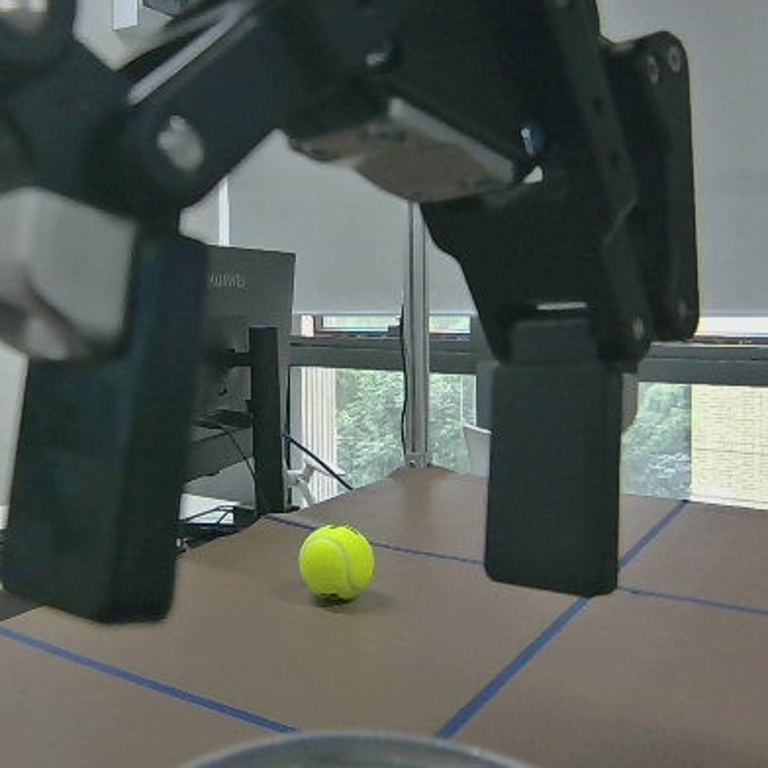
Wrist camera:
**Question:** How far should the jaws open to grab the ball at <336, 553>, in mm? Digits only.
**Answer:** 68

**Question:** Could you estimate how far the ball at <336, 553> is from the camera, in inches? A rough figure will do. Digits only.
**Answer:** 32

